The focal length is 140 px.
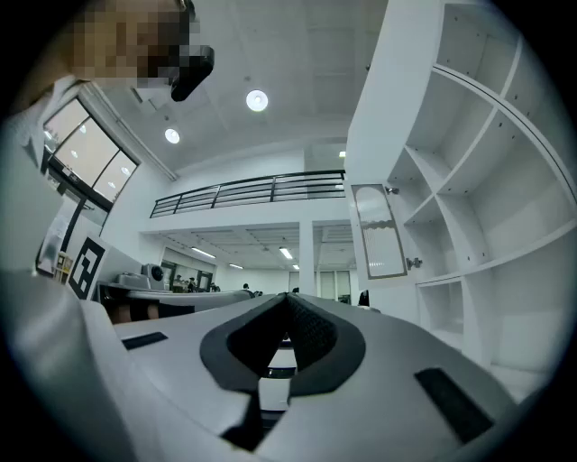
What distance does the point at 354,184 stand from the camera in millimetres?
779

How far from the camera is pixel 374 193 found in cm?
72.4

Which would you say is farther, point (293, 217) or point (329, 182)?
point (329, 182)

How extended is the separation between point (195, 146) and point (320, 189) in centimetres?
460.6

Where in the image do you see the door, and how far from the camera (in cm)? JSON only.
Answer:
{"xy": [378, 232], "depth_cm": 63.1}

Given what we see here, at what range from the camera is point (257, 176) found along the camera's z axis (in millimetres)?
3405

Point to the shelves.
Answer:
[469,181]

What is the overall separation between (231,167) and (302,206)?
2.85 meters

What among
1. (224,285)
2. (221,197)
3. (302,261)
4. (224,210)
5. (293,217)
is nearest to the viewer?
(302,261)

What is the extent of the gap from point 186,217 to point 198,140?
287.9 centimetres

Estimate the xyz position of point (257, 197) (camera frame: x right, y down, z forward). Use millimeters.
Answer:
(-678, -687, 2890)

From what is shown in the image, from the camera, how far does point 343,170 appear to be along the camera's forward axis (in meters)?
2.71

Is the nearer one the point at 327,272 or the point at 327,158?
the point at 327,158

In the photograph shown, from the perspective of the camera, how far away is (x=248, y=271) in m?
5.84

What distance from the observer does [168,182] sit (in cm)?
397.2

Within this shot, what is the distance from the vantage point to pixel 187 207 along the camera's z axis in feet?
10.53

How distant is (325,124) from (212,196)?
12.006 feet

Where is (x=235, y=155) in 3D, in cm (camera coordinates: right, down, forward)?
(-162.2, -224.8, 374.8)

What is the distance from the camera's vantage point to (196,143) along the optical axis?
3.75 meters
